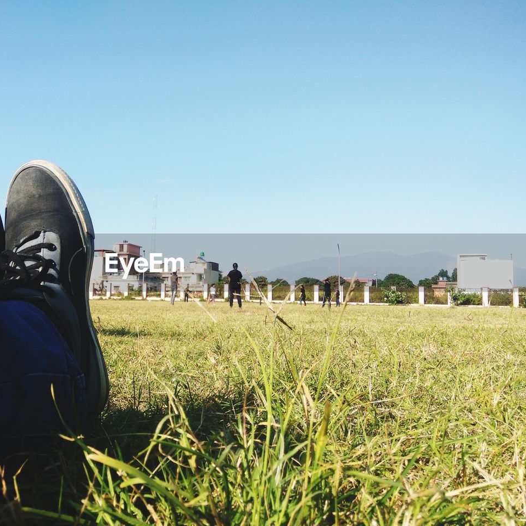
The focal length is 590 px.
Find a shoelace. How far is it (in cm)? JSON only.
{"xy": [25, 269], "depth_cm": 56.6}
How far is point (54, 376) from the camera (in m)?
0.503
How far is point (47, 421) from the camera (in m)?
0.500
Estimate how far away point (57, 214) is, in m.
0.652
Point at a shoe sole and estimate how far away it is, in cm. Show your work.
Position in the image: (89, 248)
Edge pixels: (51, 162), (106, 402)
Apparent size = sqrt((106 - 51)^2 + (402 - 162)^2) = 246 px
True size: about 27.2 cm
Distance = focal length * true size / apparent size = 590 * 27.2 / 246 = 65.2 cm
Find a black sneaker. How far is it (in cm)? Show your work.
Position in the image: (55, 263)
Edge pixels: (27, 164), (95, 415)
Apparent size = sqrt((95 - 27)^2 + (415 - 164)^2) = 260 px
True size: about 27.0 cm
Distance = focal length * true size / apparent size = 590 * 27.0 / 260 = 61.3 cm
